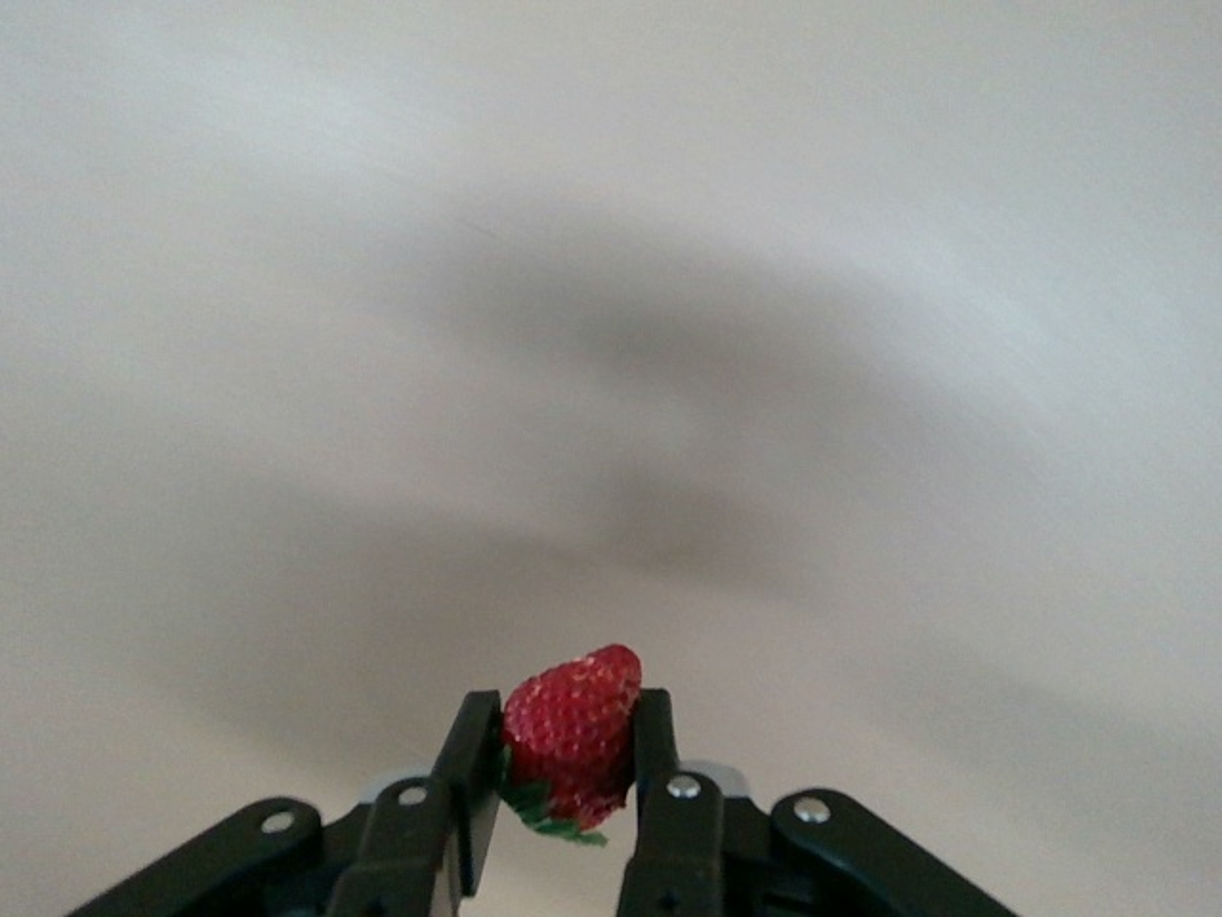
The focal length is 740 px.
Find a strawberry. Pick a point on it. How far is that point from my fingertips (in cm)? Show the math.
Where the fingertips would meet: at (567, 730), depth ≈ 16.4 cm
Strawberry: at (566, 730), depth ≈ 14.2 cm
Forward = object depth - fingertip depth = 14.2 - 16.4 = -2.2 cm
Right of the fingertips ≈ 0.1 cm
Down from the fingertips ≈ -0.8 cm
Straight-line distance = sqrt(forward^2 + right^2 + down^2) = sqrt((-2.2)^2 + 0.1^2 + (-0.8)^2) = 2.3 cm
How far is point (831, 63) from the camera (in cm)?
22.1
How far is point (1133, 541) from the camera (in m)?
0.224
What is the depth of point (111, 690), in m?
0.359
